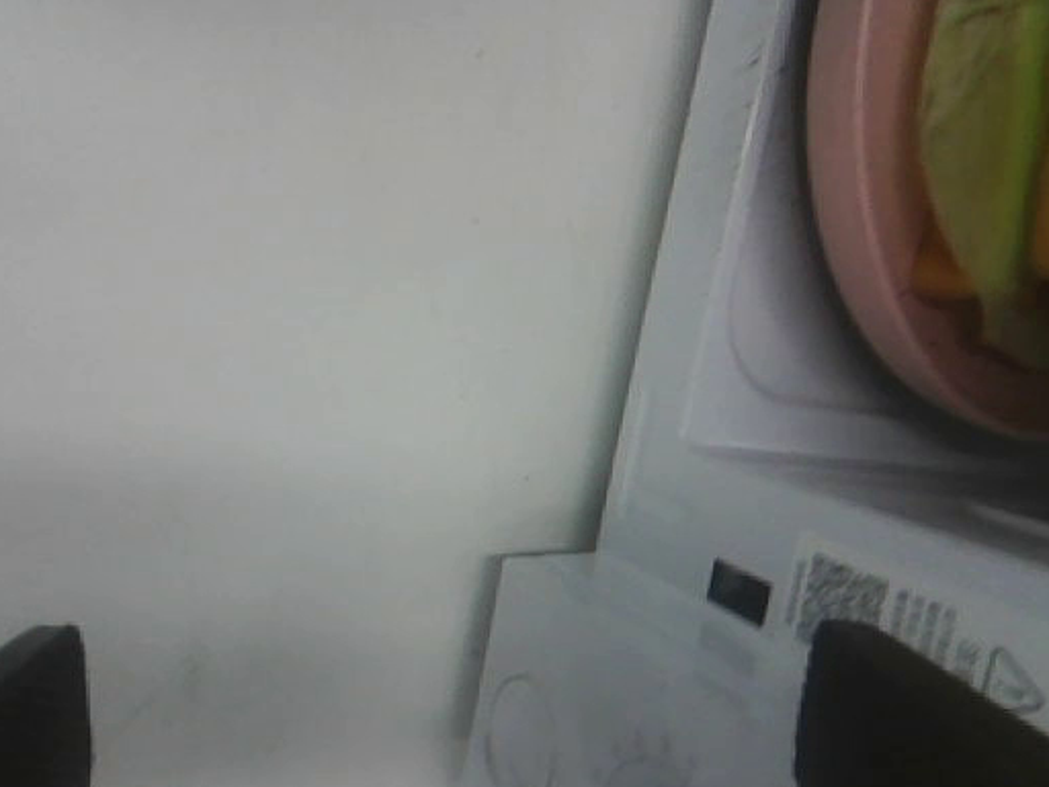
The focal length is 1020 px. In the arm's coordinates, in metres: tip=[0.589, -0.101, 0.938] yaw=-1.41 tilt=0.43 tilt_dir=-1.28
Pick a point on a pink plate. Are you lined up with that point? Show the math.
Pink plate: pixel (1023, 402)
Where the gripper would land: (147, 356)
Error right in the image: about 0.245 m
Error up in the image: about -0.018 m
Image right, in the arm's axes = (cos(yaw), sin(yaw)) = (cos(-1.41), sin(-1.41)) = (0.160, -0.987)
Image up, in the arm's axes = (-sin(yaw), cos(yaw)) = (0.987, 0.160)
Move = error right * image right + error up * image up = 0.245 * (0.160, -0.987) + (-0.018) * (0.987, 0.160) = (0.021, -0.245) m
New position = tip + move = (0.589, -0.101) + (0.021, -0.245) = (0.610, -0.346) m
Length of the move = sqrt(0.021^2 + (-0.245)^2) = 0.246 m
Lined up (within 0.02 m)? 0.246 >= 0.02, so no
